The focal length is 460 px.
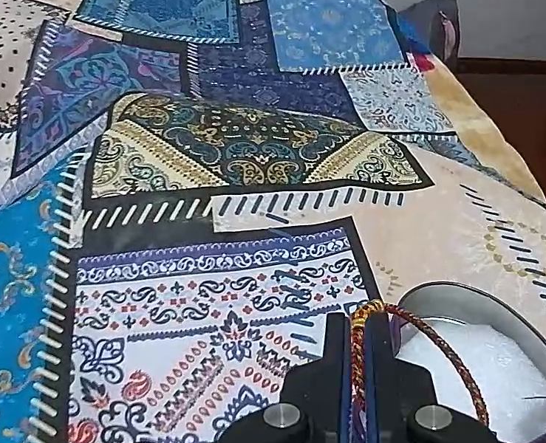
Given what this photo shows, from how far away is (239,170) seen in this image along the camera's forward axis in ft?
0.984

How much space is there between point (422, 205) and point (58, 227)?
0.241 m

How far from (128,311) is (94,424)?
0.227ft

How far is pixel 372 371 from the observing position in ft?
0.313

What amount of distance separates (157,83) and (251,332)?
14.54 inches

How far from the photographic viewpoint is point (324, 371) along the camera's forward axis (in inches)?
3.80

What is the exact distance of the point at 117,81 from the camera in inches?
18.74

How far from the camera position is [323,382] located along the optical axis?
94 millimetres

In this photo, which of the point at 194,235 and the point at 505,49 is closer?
the point at 194,235

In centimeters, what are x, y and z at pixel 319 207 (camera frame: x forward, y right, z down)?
(29.1, 3.0, -0.9)

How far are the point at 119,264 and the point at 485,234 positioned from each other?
8.98 inches

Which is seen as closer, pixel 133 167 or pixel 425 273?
pixel 425 273

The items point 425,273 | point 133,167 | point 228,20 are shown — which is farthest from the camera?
point 228,20

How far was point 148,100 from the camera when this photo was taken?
344 mm

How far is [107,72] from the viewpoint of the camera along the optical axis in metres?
0.473

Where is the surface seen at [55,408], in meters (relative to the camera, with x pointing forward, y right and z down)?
(0.183, -0.106, 0.085)

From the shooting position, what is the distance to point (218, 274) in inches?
10.10

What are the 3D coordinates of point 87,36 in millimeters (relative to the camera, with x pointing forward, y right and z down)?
(489, -234, -218)

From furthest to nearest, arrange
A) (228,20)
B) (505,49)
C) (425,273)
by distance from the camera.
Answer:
(505,49), (228,20), (425,273)

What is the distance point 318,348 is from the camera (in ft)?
0.744

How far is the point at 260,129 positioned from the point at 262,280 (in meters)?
0.128

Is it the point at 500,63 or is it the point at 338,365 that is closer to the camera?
the point at 338,365
